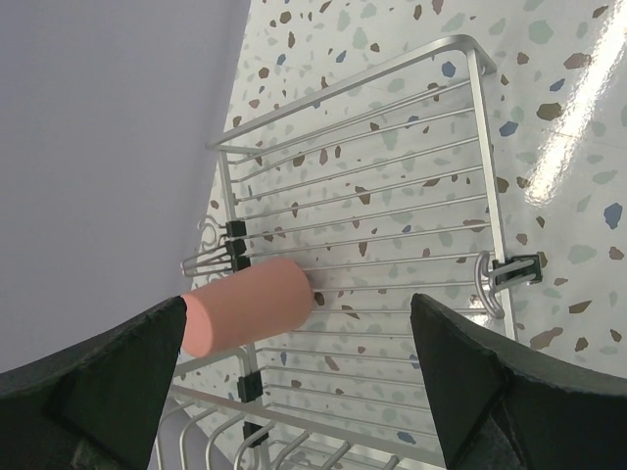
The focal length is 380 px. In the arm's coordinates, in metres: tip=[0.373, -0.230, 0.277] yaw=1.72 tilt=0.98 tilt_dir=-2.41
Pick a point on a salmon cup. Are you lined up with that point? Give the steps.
Salmon cup: at (250, 305)
Where the gripper would land if lowered straight down: (486, 249)
Offset right in the picture ≈ -0.175 m
Offset up in the picture ≈ -0.056 m
Picture right, in the arm's axes = (cos(yaw), sin(yaw)) = (cos(1.72), sin(1.72)) = (-0.149, 0.989)
Picture up, in the arm's axes = (-sin(yaw), cos(yaw)) = (-0.989, -0.149)
Move = offset right × picture right + offset up × picture up = -0.175 × (-0.149, 0.989) + (-0.056) × (-0.989, -0.149) = (0.081, -0.165) m
Goal = tip + move = (0.373, -0.230) + (0.081, -0.165) = (0.454, -0.395) m
Distance to move = √(0.081² + (-0.165)²) = 0.184 m
Lined up (within 0.02 m)? 0.184 ≥ 0.02, so no
